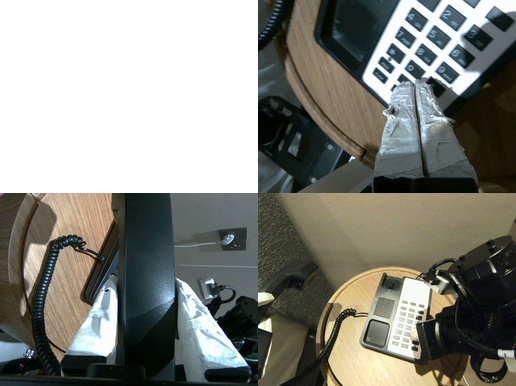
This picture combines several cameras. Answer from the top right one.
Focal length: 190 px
[request] How far off is the keypad @ (430, 53) from pixel (275, 87)?
(a) 887 millimetres (b) 511 millimetres
[reply] (b)
[request] what is the distance from camera to pixel (275, 87) minus the distance to the keypad @ (430, 53)
(a) 392 millimetres (b) 773 millimetres
[reply] (a)
[request] Where along the depth axis is pixel (343, 85), counting from the camera?
(a) 232 millimetres (b) 29 millimetres (c) 58 millimetres (d) 116 millimetres
[reply] (a)
